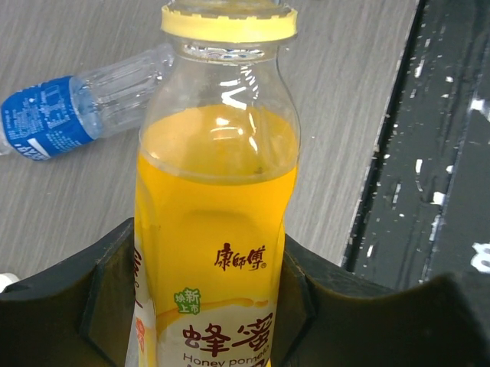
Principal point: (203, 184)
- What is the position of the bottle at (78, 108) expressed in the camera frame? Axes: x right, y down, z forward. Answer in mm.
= (-108, -65, 285)
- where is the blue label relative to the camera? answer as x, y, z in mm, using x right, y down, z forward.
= (-139, -50, 285)
